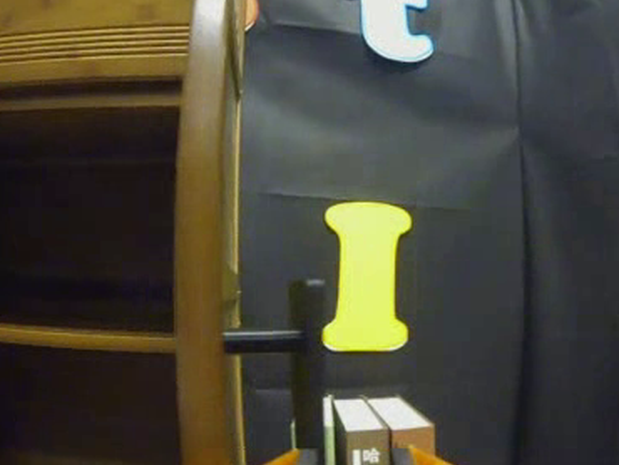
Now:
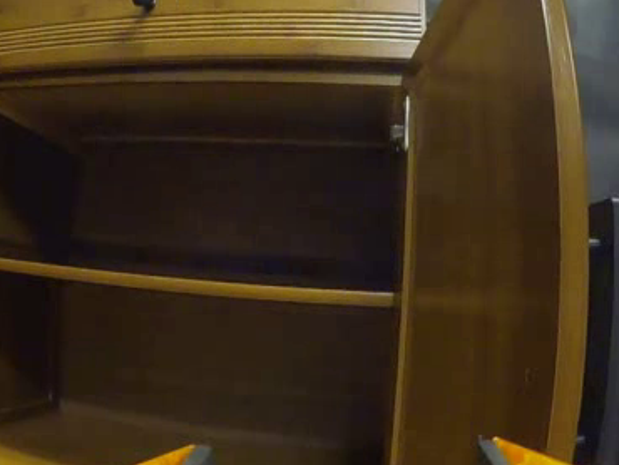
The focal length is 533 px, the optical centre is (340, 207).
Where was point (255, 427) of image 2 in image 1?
[109, 463]
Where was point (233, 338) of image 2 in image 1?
[74, 374]
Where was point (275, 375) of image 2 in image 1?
[121, 410]
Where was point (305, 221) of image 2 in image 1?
[134, 247]
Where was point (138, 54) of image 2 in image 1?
out of view
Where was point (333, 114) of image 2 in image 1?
[135, 137]
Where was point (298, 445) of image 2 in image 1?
out of view
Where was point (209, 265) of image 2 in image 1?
[42, 298]
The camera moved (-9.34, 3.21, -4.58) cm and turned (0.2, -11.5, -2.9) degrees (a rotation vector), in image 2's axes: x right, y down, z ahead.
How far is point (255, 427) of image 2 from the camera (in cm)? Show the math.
In image 1: (109, 463)
Lens distortion: too large to triangulate
Depth ≈ 75.5 cm
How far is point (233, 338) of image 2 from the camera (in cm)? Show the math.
In image 1: (74, 374)
Lens distortion: too large to triangulate
Depth ≈ 78.2 cm
